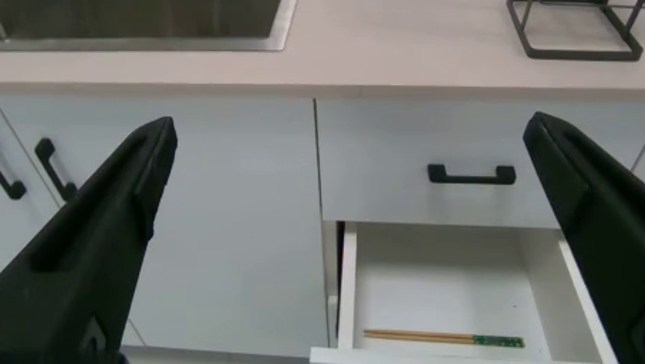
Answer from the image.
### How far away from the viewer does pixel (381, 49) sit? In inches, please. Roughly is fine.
It's 21 inches away.

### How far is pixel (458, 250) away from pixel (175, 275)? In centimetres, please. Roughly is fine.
~49 centimetres

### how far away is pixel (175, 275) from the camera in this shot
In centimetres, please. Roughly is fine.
About 79 centimetres from the camera.

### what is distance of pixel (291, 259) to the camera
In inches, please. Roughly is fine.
The camera is 29 inches from pixel (291, 259).

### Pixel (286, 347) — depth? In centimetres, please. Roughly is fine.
Roughly 94 centimetres.

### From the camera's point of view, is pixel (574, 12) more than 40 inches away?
no

